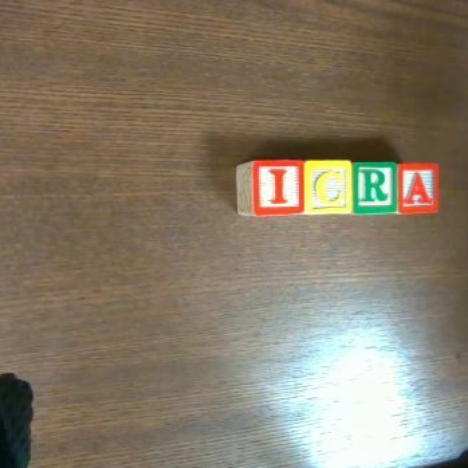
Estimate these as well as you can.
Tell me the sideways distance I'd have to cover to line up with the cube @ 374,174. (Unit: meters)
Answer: 0.075 right
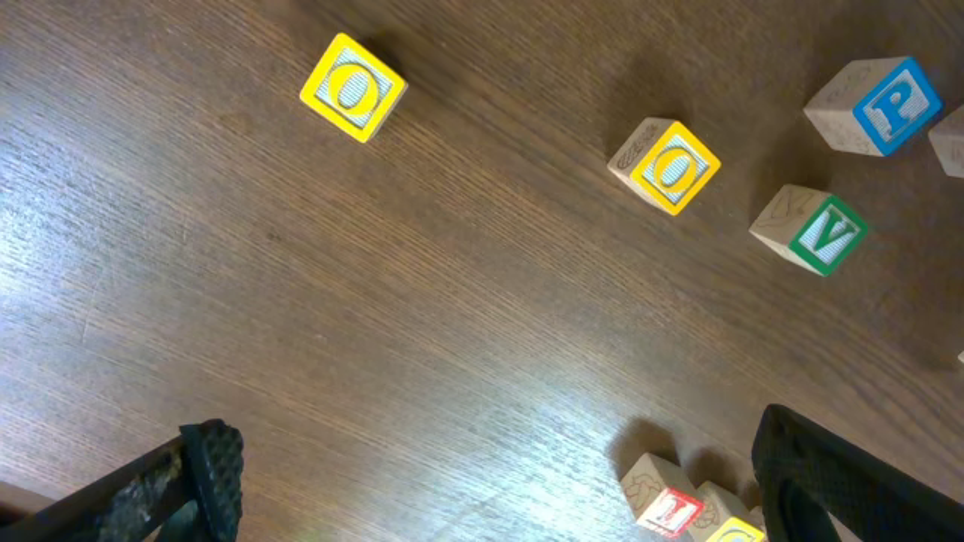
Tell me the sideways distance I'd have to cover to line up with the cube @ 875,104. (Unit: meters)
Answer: 0.171 right
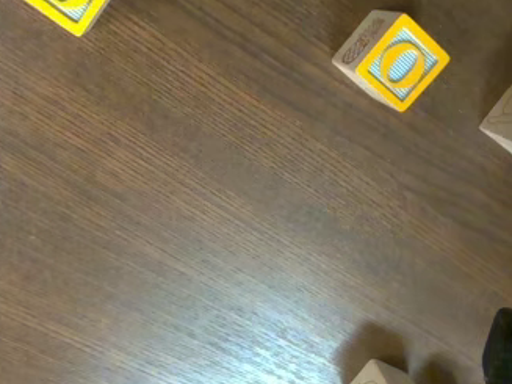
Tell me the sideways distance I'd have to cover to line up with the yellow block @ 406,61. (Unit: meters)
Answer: 0.086 right
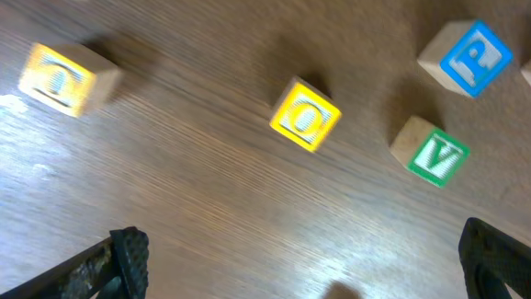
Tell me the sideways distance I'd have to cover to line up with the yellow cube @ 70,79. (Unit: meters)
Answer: 0.122 left
